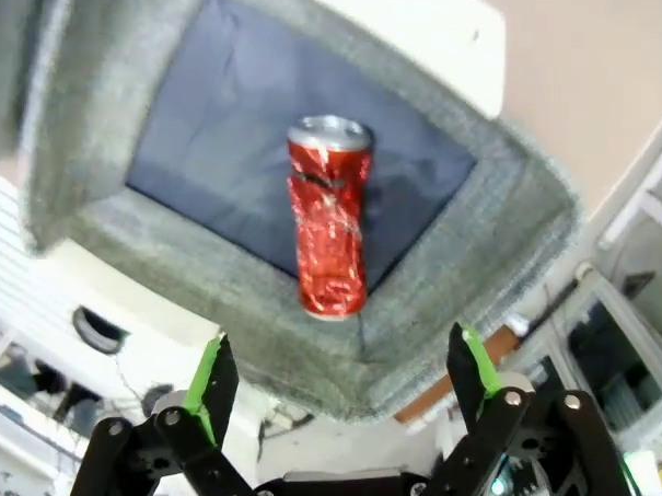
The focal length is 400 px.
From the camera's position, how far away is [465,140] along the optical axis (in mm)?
252

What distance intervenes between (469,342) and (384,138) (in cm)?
17.2

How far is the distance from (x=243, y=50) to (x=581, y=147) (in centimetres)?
25.0

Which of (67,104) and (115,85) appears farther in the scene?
(115,85)

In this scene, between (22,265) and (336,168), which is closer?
(336,168)

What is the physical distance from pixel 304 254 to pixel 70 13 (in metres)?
0.20

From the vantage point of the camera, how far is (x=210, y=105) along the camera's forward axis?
10.03 inches

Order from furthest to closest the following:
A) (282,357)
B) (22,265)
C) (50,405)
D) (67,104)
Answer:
1. (50,405)
2. (22,265)
3. (282,357)
4. (67,104)

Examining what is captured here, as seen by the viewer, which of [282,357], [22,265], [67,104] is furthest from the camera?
[22,265]

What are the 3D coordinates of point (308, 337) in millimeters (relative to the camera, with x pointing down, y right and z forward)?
(72, -18, 314)

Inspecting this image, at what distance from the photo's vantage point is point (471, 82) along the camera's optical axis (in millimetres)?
147

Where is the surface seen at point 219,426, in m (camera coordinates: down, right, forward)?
(0.055, -0.035, 0.112)

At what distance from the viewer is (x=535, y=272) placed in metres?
0.20

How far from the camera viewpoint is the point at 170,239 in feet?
0.93

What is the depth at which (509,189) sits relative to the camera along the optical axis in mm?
240

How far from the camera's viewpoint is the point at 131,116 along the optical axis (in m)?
0.25

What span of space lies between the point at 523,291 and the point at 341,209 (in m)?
0.12

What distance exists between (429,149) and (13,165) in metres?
0.36

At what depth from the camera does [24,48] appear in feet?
0.60

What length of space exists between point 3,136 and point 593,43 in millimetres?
436

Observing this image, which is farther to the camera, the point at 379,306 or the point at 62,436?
the point at 62,436

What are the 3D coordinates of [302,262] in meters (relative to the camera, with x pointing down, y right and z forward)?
(0.010, -0.019, 0.269)

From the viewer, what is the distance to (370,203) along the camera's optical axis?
0.28 m
